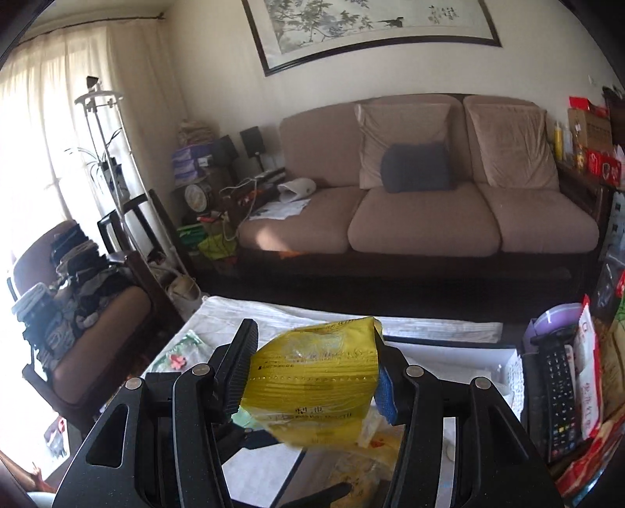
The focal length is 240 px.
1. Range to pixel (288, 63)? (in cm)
127.2 cm
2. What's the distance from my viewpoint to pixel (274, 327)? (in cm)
57.4 cm
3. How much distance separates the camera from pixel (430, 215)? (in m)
0.867 m
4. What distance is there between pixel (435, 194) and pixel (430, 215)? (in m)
0.189 m
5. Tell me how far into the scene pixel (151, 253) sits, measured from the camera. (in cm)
137.5 cm
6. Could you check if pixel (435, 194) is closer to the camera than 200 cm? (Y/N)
Y
